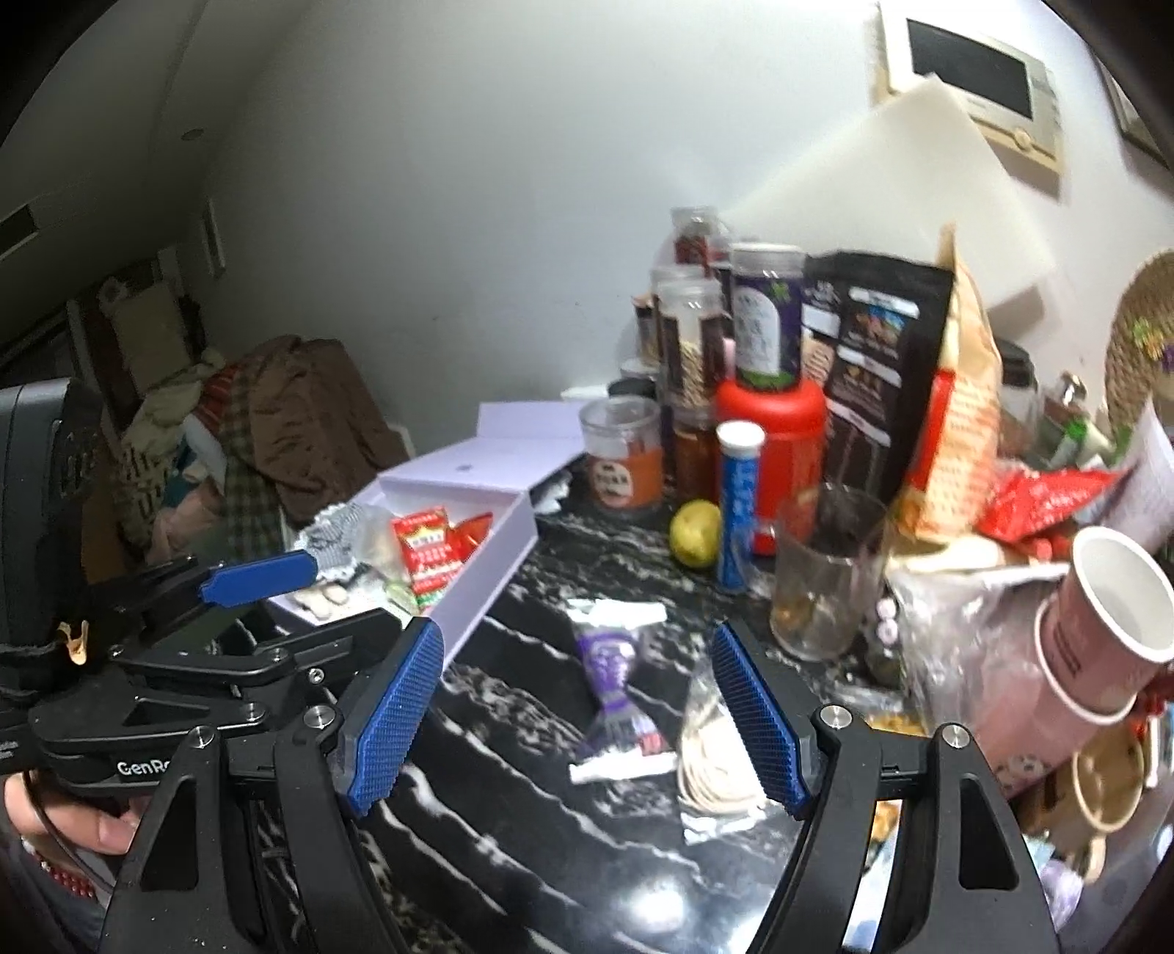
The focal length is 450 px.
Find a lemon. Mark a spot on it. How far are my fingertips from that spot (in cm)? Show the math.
Where the fingertips would meet: pixel (582, 626), depth ≈ 12.9 cm
Lemon: pixel (695, 531), depth ≈ 38.0 cm
Forward = object depth - fingertip depth = 38.0 - 12.9 = 25.1 cm
Right of the fingertips ≈ 9.9 cm
Down from the fingertips ≈ -1.1 cm
Straight-line distance = √(forward² + right² + down²) = √(25.1² + 9.9² + (-1.1)²) = 27.0 cm
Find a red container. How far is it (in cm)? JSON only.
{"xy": [792, 419], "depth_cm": 32.4}
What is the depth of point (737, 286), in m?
0.31
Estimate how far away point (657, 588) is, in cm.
39.4
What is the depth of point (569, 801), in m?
0.24
